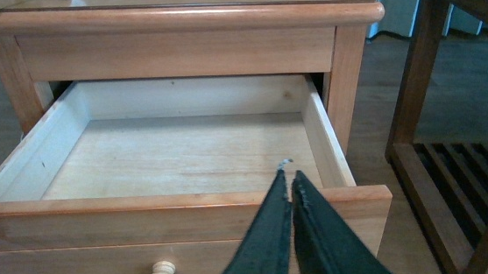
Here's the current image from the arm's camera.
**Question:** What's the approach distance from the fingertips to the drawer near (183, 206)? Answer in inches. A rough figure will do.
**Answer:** Approx. 4 inches.

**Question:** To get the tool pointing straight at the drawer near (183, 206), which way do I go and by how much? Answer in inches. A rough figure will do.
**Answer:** 2 inches left and 5 inches down.

